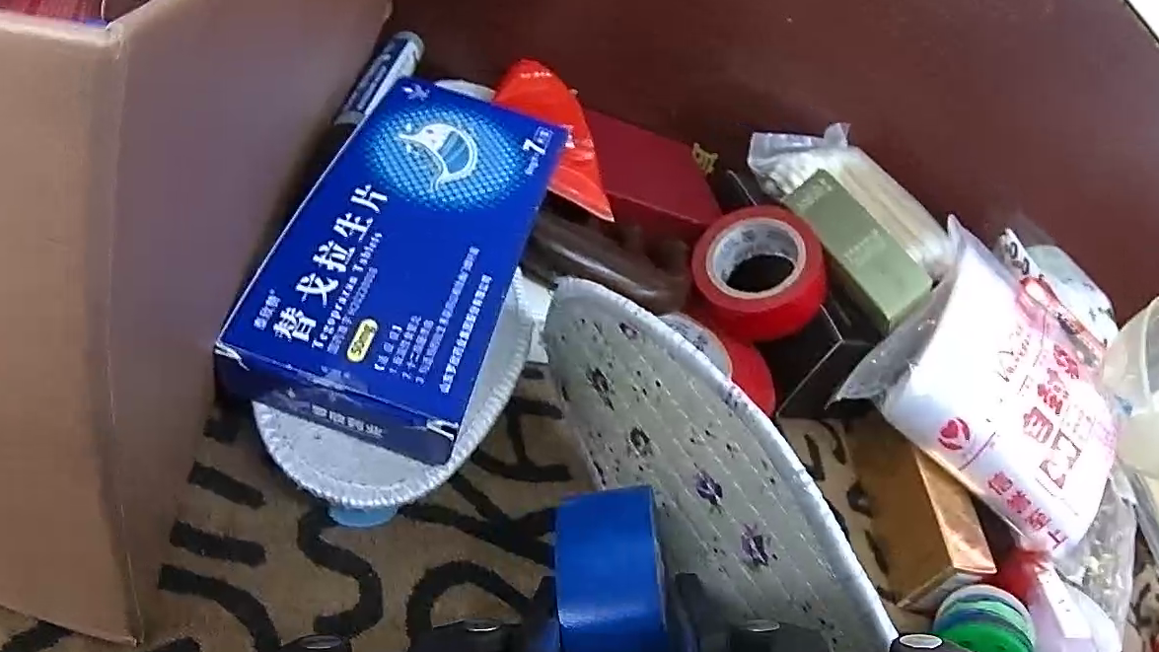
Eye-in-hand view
> I'm trying to figure out the layout here. Is the cardboard box at [39, 212] on the left or the right of the red tape roll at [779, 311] in the photo? Format: JSON
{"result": "left"}
> Is the red tape roll narrow enough to fit between fingers that open to 0.089 m? Format: JSON
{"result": true}
> depth check: moving the cardboard box at [39, 212] to the blue medicine box at [363, 324], does it go closer to the camera or farther from it? Format: JSON
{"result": "farther"}
> When the red tape roll is moved to the blue medicine box at [363, 324], does it go right or left in the photo? Format: JSON
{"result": "left"}
> Looking at the blue medicine box at [363, 324], would the red tape roll have to come closer to the camera or go farther from it to end up there? Format: JSON
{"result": "closer"}
